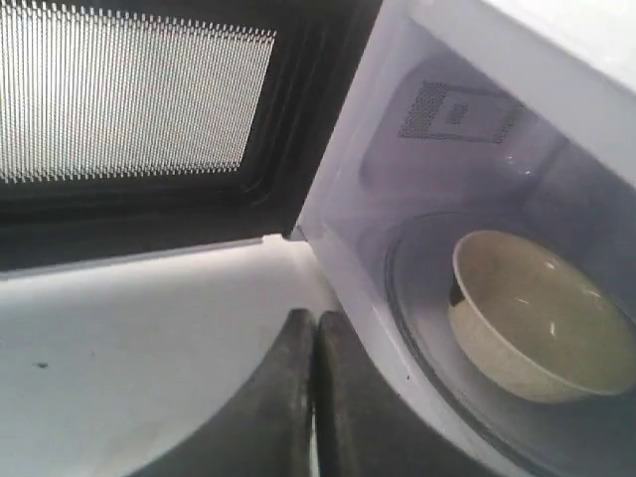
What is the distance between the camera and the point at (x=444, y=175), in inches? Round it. 19 in
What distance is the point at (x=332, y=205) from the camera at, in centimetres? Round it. 41 cm
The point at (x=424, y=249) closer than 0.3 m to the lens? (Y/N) N
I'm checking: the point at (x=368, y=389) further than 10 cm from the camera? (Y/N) N
